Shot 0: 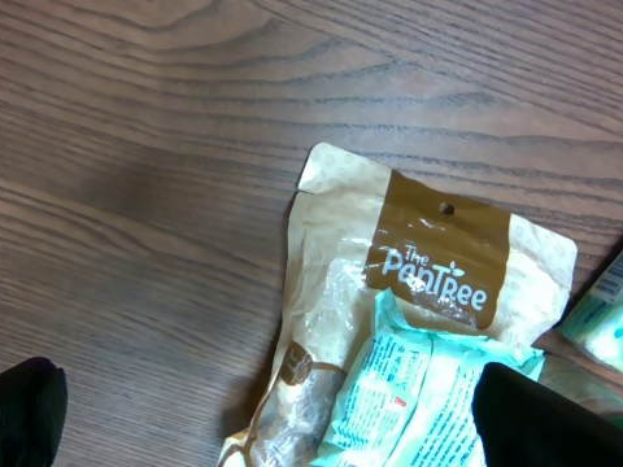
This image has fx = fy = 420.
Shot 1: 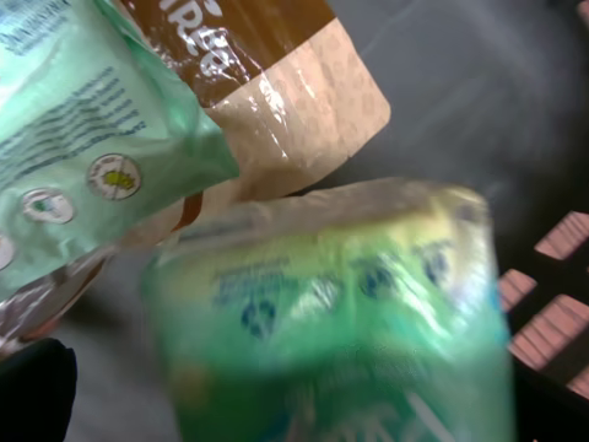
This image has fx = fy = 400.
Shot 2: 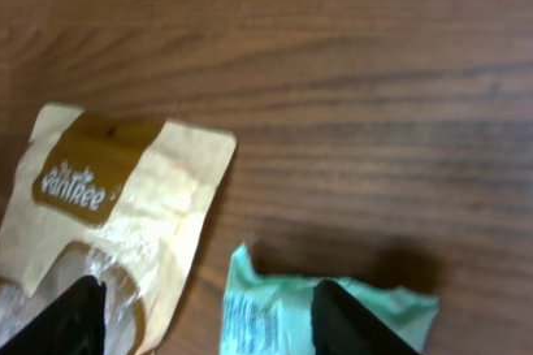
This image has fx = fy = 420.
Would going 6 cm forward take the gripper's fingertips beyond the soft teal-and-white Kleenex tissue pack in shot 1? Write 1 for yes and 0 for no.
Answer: 1
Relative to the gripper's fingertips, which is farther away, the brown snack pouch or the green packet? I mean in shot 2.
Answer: brown snack pouch
